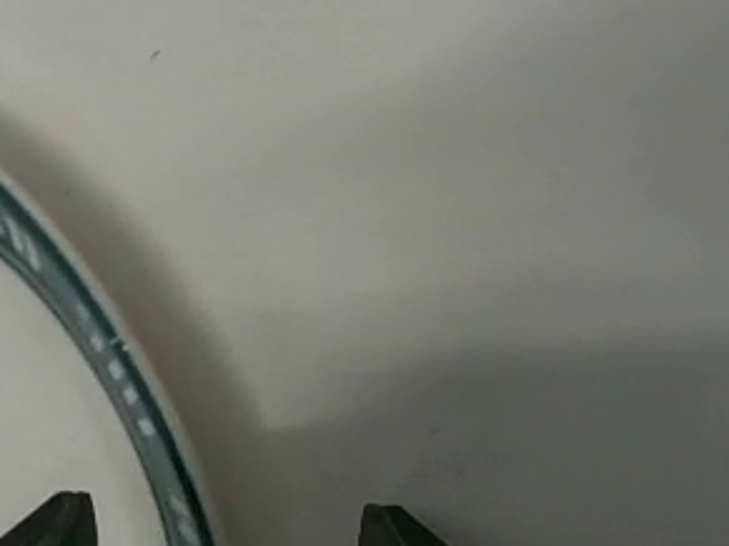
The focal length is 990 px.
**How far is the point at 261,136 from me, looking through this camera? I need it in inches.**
5 in

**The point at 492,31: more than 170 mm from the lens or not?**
nope

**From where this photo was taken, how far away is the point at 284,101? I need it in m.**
0.13 m

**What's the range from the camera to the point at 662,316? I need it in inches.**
5 in

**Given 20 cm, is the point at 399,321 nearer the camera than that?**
yep

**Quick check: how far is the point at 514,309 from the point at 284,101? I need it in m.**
0.04 m

